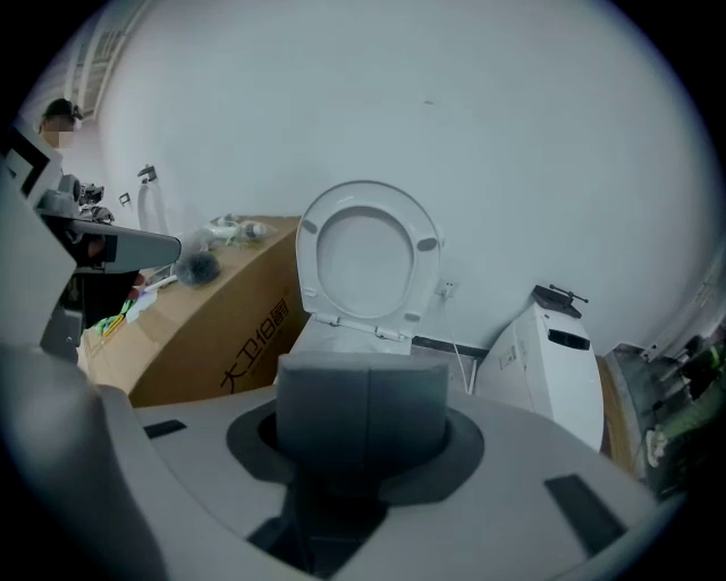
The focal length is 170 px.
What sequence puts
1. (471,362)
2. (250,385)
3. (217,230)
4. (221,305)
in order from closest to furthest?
(221,305) → (250,385) → (217,230) → (471,362)

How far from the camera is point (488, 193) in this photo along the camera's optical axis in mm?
395

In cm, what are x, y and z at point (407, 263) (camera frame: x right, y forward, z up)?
(10.7, 37.4, 6.6)

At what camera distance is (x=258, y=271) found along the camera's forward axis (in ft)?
1.388

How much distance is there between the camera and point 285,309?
58.5 cm

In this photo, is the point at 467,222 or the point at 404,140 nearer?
the point at 404,140

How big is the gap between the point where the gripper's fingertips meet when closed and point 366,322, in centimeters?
41.7

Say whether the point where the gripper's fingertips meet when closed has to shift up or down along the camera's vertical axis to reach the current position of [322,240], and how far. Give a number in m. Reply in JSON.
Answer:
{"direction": "up", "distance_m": 0.180}

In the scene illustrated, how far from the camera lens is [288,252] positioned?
1.765 ft

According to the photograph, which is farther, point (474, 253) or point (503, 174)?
point (474, 253)

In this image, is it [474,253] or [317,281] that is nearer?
[317,281]

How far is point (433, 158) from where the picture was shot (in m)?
0.385

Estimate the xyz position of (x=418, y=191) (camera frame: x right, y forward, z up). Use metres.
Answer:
(0.174, 0.457, 0.307)

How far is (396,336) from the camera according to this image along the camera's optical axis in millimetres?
500

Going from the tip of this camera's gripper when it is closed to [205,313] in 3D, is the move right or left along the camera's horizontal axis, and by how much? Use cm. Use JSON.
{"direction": "left", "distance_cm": 31.6}

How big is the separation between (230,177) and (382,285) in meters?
0.796

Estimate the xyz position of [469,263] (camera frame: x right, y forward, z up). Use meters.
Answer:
(0.396, 0.558, 0.106)

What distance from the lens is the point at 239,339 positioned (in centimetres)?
39.7

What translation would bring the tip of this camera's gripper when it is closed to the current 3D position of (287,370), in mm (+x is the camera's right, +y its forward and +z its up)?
(-22, -45, 22)

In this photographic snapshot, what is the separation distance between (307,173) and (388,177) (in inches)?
10.73

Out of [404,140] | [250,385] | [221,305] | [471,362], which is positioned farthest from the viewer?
[471,362]

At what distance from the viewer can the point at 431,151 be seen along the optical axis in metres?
0.374

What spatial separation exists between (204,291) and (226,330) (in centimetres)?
10.7

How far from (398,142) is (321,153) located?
24.0 cm

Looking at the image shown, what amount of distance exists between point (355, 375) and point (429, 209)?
0.555m

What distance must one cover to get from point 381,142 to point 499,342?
2.997 feet

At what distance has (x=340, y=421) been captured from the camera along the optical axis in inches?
2.41
